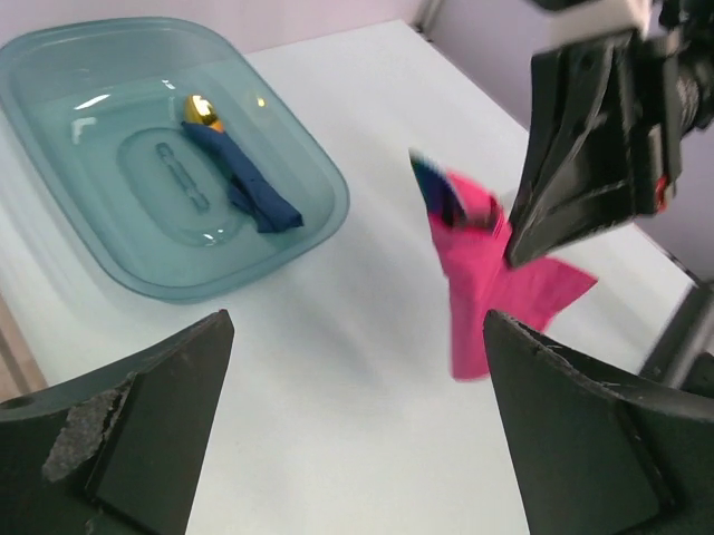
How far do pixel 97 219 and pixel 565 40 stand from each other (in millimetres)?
439

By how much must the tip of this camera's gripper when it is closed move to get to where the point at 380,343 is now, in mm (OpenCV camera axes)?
(24, 61, 323)

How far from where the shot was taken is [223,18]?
1.904 ft

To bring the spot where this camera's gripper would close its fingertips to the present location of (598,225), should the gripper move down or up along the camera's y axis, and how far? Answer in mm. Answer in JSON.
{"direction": "up", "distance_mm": 44}

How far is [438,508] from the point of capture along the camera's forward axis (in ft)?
1.32

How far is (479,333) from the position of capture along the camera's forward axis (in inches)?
10.73

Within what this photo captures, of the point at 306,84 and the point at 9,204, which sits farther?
the point at 306,84

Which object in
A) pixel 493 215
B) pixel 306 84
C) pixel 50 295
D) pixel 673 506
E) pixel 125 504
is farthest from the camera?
pixel 306 84

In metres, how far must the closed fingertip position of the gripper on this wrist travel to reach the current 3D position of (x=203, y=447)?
0.06

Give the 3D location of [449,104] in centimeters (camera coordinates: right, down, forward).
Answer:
(15.2, -28.8, 75.0)

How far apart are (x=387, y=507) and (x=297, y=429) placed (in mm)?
107

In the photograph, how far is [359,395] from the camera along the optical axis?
1.429ft

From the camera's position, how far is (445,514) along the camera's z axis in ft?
1.32

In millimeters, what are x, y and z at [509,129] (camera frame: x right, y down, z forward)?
(262, -249, 766)

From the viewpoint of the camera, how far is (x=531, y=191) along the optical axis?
0.804 ft

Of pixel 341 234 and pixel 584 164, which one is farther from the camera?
pixel 341 234

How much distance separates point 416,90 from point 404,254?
0.35 m

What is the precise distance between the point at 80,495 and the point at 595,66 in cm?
26.4

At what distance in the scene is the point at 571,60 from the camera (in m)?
0.23

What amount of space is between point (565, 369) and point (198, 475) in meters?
0.10

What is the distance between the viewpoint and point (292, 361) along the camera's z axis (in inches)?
17.06

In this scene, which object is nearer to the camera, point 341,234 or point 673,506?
point 673,506

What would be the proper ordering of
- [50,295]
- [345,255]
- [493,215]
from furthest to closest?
[345,255], [50,295], [493,215]

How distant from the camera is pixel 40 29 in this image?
44.8 cm

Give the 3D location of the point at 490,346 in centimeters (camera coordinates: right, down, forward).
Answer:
(4.4, 2.5, 14.6)

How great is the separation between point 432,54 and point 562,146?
0.68 meters

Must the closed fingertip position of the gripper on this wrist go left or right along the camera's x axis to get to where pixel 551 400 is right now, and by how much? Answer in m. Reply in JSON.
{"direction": "right", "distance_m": 0.045}
